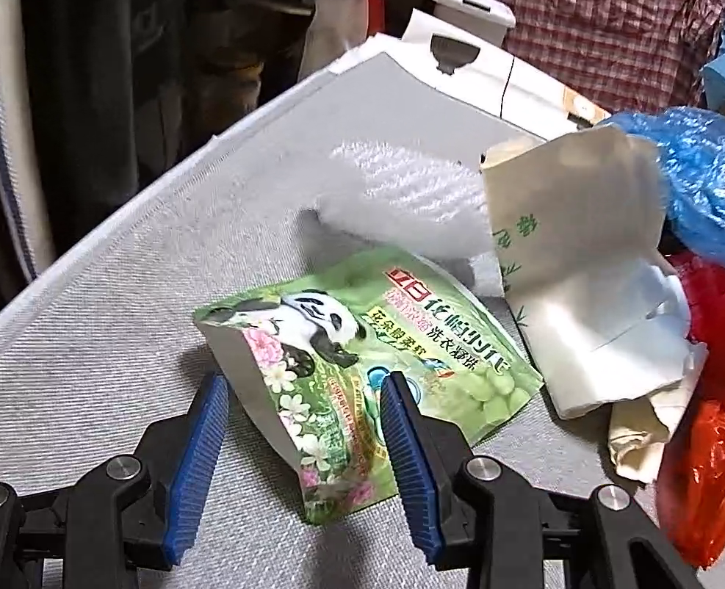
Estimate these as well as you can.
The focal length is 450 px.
Where in the image do you see a green panda pouch, and how far from the camera (in metres)? <365, 371>, 0.146 metres
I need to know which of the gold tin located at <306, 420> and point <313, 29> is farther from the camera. not visible
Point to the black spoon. black spoon not visible
